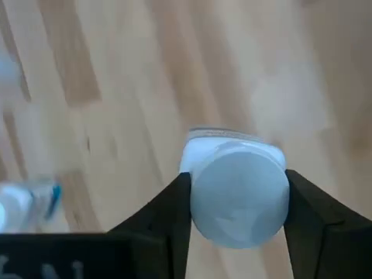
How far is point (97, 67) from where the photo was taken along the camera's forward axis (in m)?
0.33

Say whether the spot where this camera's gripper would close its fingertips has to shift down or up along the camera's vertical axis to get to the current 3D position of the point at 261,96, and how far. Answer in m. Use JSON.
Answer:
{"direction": "up", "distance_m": 0.071}

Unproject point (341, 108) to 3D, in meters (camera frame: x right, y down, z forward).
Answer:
(0.183, -0.037, 0.282)

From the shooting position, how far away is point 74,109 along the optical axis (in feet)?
1.08

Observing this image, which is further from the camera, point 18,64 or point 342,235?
point 18,64

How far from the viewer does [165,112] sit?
12.29 inches

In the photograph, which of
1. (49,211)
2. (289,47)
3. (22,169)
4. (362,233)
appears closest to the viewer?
(362,233)

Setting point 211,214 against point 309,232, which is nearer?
point 309,232

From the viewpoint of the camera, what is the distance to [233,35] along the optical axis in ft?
0.99

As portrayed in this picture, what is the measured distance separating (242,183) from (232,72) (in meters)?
0.24

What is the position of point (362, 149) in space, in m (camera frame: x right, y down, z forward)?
(0.208, 0.012, 0.278)

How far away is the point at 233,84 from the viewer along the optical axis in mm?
300

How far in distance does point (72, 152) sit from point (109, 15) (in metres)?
0.18

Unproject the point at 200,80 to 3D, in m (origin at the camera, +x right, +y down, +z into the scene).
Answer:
(0.019, -0.072, 0.306)

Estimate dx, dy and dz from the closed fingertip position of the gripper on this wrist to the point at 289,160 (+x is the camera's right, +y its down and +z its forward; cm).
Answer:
(10.4, 0.6, 18.2)

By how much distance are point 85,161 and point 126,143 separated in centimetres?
5.8

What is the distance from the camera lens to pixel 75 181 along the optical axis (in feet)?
1.08

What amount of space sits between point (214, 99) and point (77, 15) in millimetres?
206

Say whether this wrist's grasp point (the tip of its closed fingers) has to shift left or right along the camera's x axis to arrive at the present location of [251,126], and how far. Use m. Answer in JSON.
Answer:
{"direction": "right", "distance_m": 0.060}

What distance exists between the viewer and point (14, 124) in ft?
1.12

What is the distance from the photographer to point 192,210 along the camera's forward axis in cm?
9.1

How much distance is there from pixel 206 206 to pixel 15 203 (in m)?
0.25

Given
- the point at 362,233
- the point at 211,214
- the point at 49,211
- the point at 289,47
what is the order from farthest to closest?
the point at 49,211 > the point at 289,47 > the point at 211,214 > the point at 362,233

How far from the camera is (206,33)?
1.004ft

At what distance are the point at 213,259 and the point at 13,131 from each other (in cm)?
30.2

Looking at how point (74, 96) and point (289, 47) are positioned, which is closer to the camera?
point (289, 47)

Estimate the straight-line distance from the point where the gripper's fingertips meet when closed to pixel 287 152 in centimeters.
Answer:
20.8
